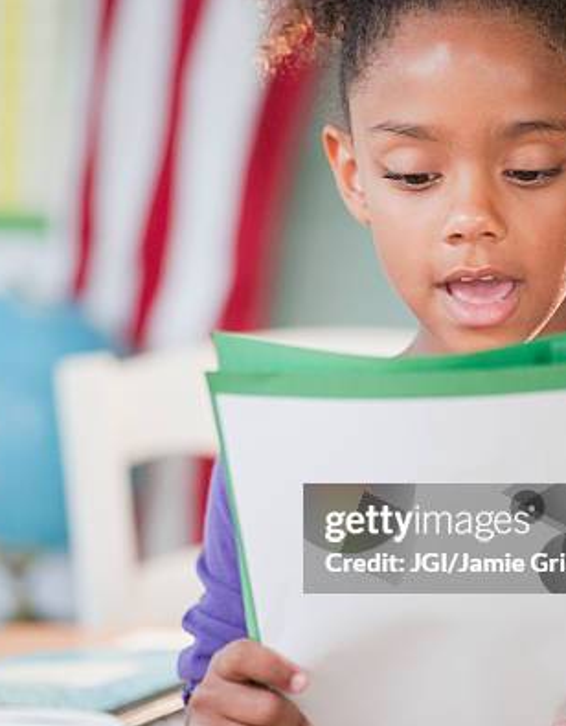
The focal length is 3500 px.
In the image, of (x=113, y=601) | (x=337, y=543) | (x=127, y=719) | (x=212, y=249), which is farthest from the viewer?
(x=212, y=249)

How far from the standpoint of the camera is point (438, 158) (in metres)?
1.74

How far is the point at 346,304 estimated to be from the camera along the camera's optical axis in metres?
5.80

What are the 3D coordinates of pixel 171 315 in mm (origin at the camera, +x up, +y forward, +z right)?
(75, 5510, -175)

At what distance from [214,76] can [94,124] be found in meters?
0.22

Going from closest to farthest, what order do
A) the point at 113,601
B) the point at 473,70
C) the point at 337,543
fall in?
1. the point at 337,543
2. the point at 473,70
3. the point at 113,601

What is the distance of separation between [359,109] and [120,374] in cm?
212

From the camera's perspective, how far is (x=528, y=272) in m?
1.74

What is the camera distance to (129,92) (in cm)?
556

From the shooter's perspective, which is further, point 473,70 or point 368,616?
point 473,70

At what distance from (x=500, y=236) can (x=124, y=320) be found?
3841 mm

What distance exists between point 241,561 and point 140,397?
2483 millimetres

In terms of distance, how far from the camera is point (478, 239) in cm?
171

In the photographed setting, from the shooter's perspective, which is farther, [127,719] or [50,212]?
[50,212]

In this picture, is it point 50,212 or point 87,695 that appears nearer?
point 87,695

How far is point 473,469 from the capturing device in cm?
146

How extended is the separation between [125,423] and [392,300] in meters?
1.90

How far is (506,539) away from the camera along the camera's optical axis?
1.48 meters

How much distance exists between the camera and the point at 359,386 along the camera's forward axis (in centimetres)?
146

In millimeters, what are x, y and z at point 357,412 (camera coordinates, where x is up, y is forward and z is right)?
(-21, 1465, 31)

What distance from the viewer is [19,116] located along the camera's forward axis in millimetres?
5770

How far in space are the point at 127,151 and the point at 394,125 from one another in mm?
3796

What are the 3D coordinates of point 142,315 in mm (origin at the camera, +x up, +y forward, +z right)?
(75, 5515, -221)
